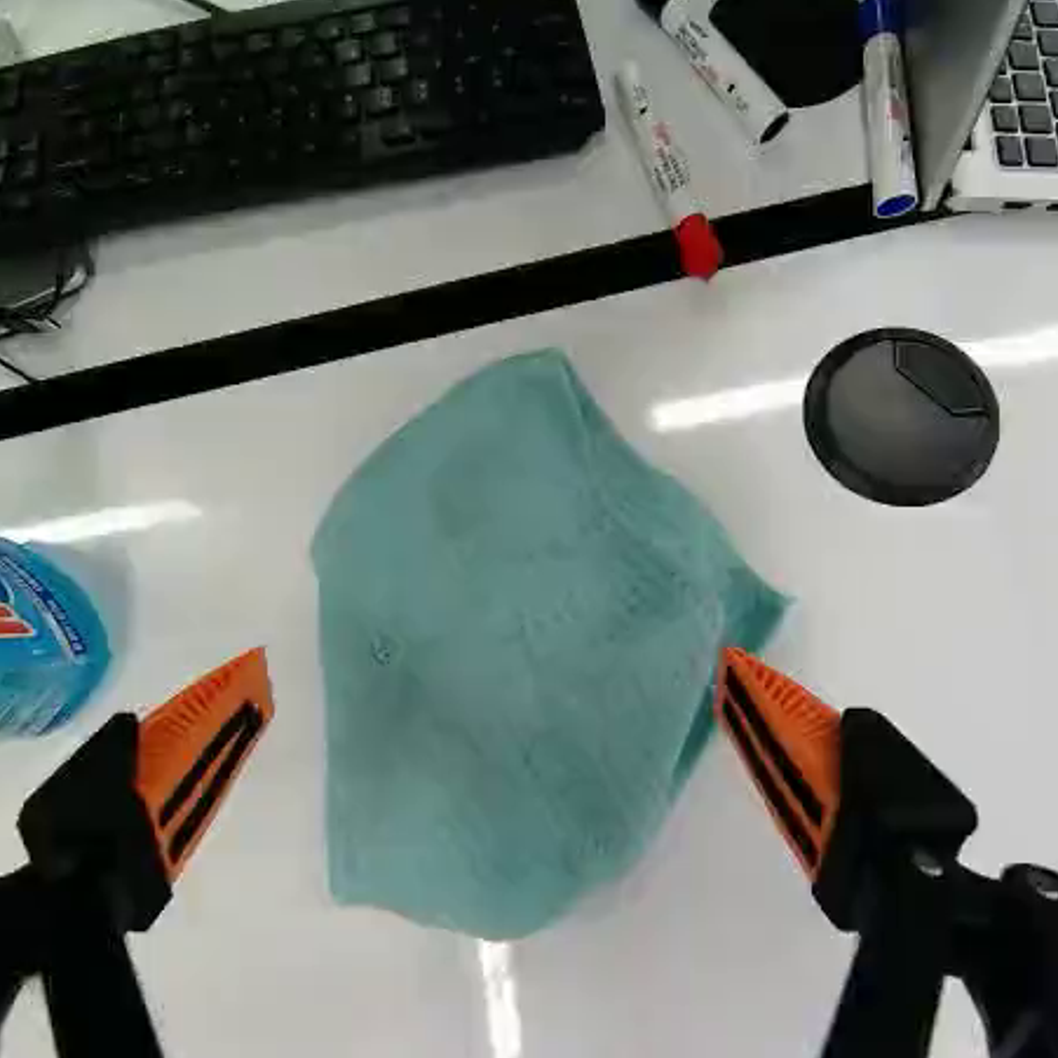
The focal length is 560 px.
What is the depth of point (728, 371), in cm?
28.4
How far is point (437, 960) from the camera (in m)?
0.26
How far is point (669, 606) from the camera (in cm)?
23.1
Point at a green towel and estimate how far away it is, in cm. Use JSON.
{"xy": [536, 599], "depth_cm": 23.7}
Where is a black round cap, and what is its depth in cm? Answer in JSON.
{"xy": [899, 409], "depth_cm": 27.0}
